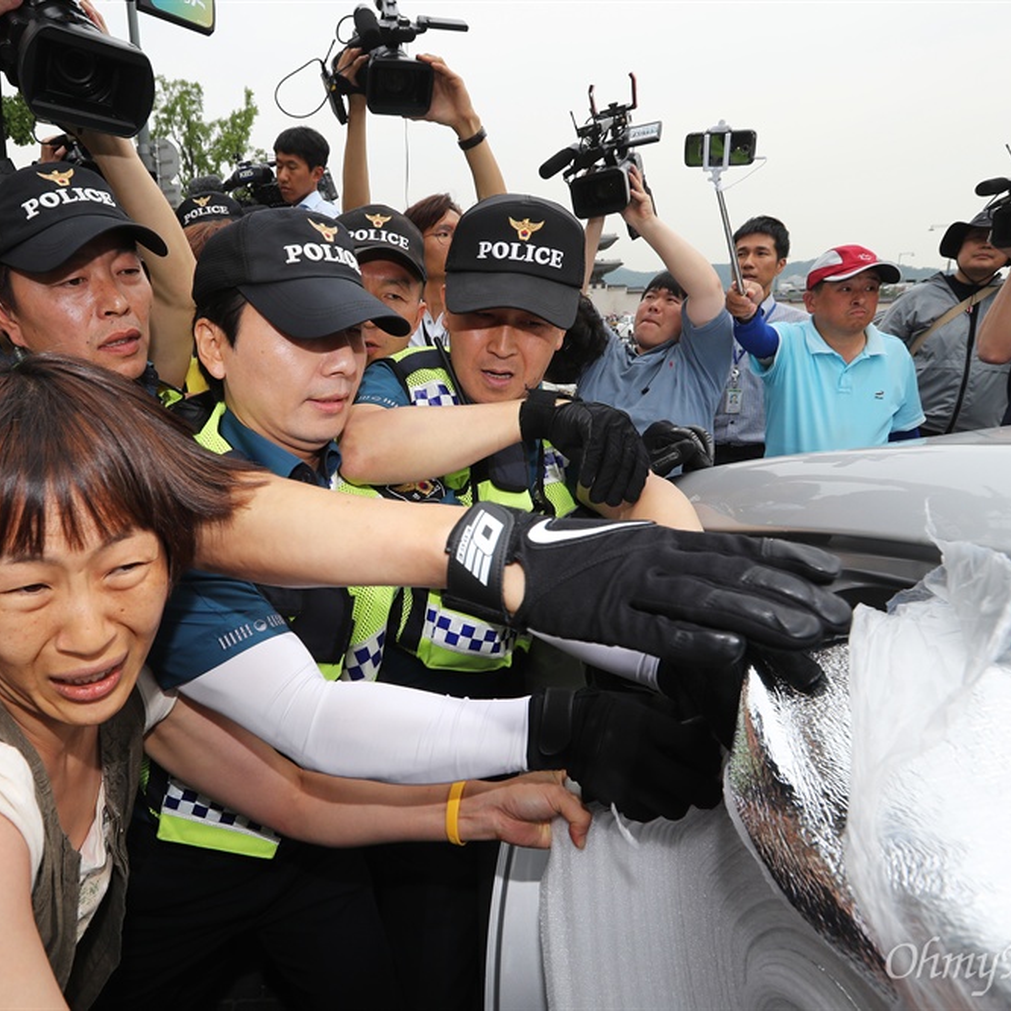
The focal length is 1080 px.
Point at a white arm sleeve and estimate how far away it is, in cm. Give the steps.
Location: (362, 720)
Edge pixels: (182, 686), (525, 756)
Apparent size = √((525 − 182)² + (756 − 686)²) = 350 px
Actual size ≈ 29.3 cm
Depth = focal length × actual size ÷ apparent size = 1080 × 29.3 ÷ 350 = 90.4 cm
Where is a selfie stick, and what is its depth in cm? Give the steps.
Location: (723, 201)
Edge pixels: (715, 125), (738, 293)
Apparent size = √((738 − 715)² + (293 − 125)²) = 170 px
Actual size ≈ 36.5 cm
Depth = focal length × actual size ÷ apparent size = 1080 × 36.5 ÷ 170 = 231.9 cm
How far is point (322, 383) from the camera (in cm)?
107.7
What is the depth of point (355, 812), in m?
1.018
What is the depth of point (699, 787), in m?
0.791
